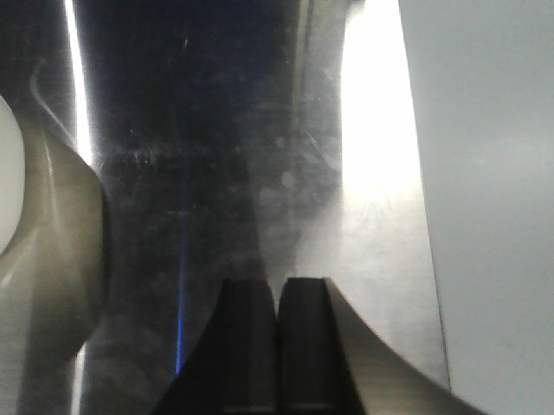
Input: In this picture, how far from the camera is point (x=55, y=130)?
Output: Depth: 25.5 centimetres.
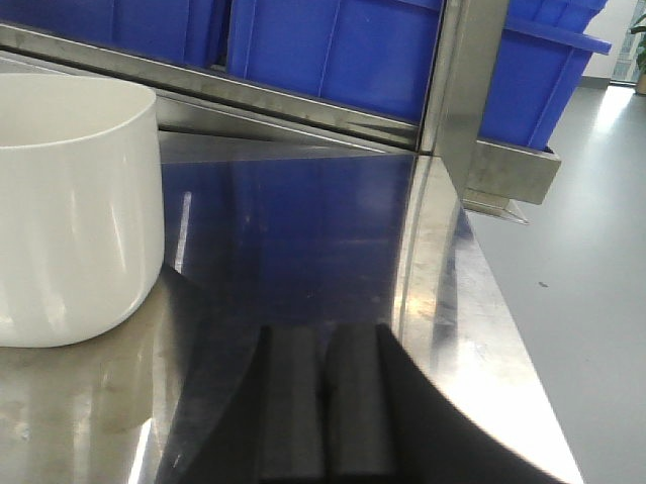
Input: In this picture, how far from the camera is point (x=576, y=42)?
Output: Depth: 59.5 centimetres.
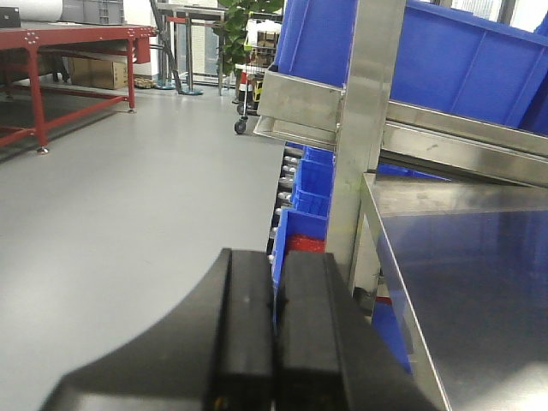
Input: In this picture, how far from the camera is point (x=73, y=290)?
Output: Depth: 139.4 centimetres.
